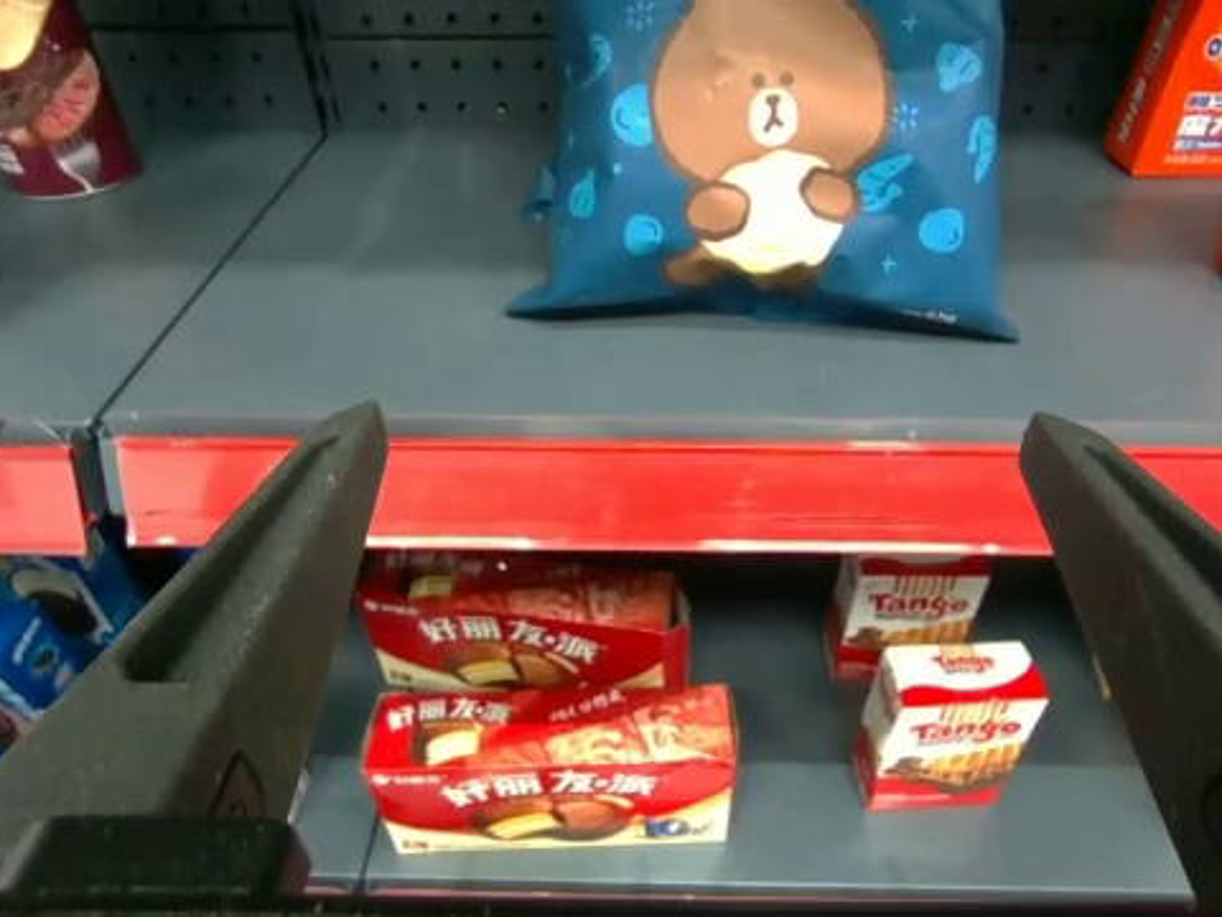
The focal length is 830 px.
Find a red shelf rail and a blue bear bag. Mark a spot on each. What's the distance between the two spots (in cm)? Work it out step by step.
Red shelf rail: pixel (584, 495), depth ≈ 30.3 cm
Blue bear bag: pixel (770, 182), depth ≈ 30.3 cm
Gap in the image plane ≈ 13.3 cm
Depth gap = 30.3 − 30.3 = 0.0 cm
Total distance = √(gap in the image plane² + depth gap²) = √(13.3² + 0.0²) = 13.3 cm
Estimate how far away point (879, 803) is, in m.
0.608
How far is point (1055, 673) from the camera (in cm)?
69.3
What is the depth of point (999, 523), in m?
0.306
